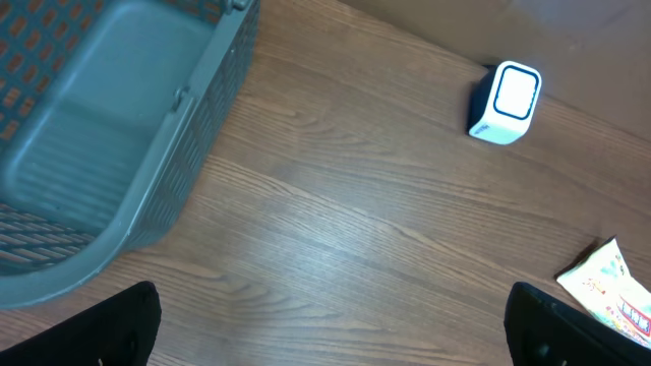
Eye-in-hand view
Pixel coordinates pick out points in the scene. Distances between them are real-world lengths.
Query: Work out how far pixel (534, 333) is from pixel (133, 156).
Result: 51.4 centimetres
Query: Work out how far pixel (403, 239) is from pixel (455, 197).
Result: 12.7 centimetres
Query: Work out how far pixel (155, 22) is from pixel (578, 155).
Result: 82.2 centimetres
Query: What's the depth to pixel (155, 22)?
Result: 52.3 centimetres
